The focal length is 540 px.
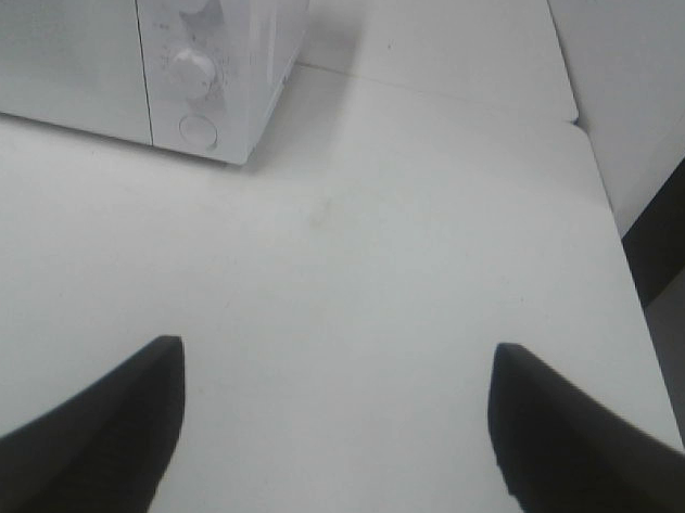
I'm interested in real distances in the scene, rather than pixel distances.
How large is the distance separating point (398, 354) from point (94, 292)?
23.9 centimetres

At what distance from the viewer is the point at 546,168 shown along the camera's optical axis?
590 millimetres

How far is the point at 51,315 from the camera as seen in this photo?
0.411 metres

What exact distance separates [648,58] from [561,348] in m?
0.338

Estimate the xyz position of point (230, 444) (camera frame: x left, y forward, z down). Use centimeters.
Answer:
(7.2, 35.9, 12.1)

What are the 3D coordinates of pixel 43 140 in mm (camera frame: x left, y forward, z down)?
(291, 532, -114)

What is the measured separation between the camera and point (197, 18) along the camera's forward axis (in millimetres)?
423

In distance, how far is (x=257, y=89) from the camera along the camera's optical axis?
1.619 ft

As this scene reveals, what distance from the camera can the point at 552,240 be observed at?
1.697 feet

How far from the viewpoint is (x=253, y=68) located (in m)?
0.461

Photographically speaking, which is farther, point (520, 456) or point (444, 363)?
point (444, 363)

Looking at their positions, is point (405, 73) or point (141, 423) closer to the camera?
point (141, 423)

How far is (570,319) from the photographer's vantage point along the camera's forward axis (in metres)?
0.457

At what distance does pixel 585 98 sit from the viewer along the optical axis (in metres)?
0.691

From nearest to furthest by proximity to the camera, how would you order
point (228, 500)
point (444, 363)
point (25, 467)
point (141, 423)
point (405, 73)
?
1. point (25, 467)
2. point (141, 423)
3. point (228, 500)
4. point (444, 363)
5. point (405, 73)

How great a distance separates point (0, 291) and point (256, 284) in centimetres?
19.2

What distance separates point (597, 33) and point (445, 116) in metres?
0.247

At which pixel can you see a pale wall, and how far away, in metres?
(626,93), 0.592 metres
